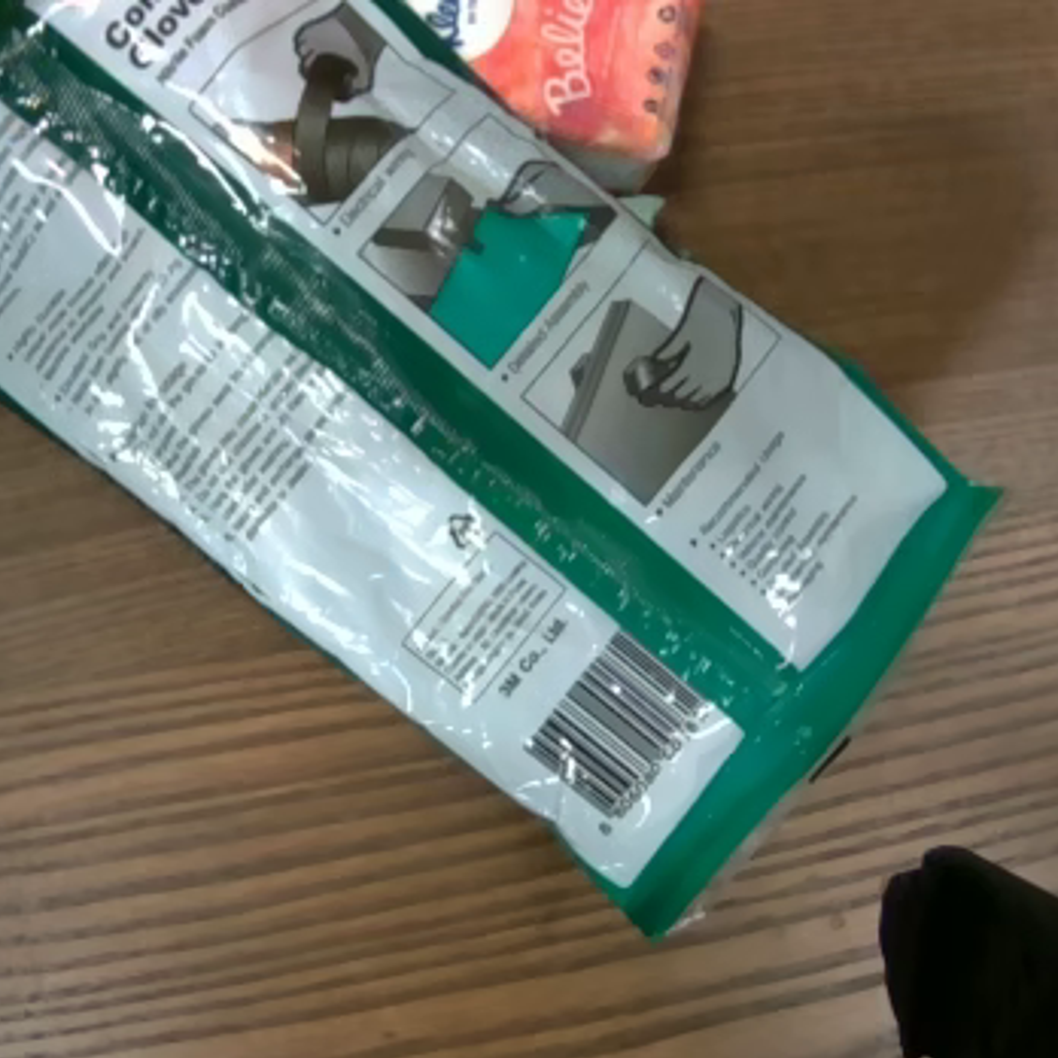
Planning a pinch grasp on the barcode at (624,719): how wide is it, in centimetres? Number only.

3.6

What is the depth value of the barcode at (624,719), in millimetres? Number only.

231

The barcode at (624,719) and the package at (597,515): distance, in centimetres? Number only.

4.9

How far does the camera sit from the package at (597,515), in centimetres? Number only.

22.5

